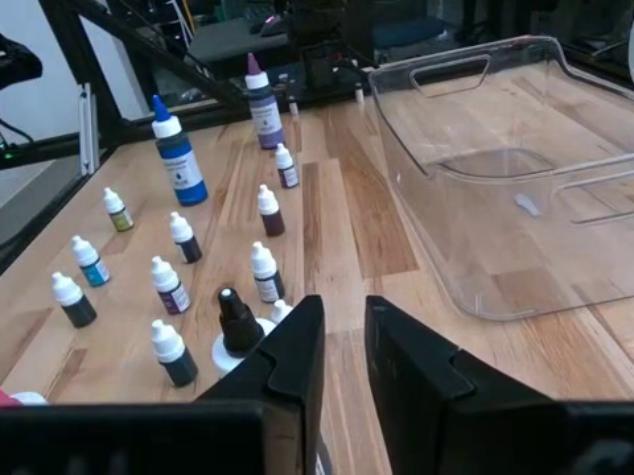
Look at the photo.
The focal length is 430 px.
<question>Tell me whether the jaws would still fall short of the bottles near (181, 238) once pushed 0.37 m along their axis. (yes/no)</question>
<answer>No</answer>
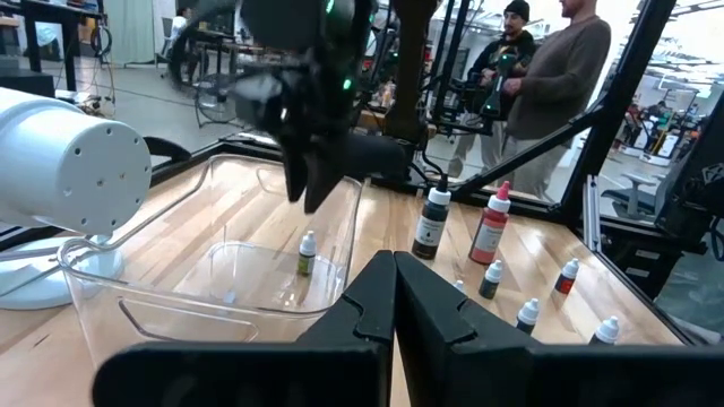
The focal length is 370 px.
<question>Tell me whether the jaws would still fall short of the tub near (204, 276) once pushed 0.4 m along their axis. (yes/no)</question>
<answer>No</answer>
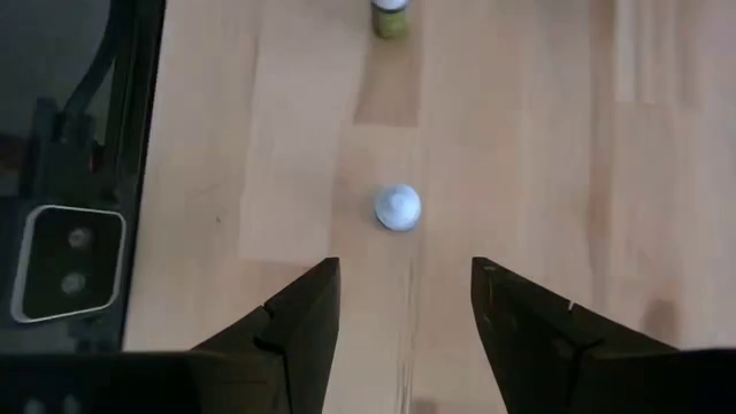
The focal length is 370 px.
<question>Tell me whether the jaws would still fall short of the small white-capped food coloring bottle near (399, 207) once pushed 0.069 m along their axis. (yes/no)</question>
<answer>No</answer>
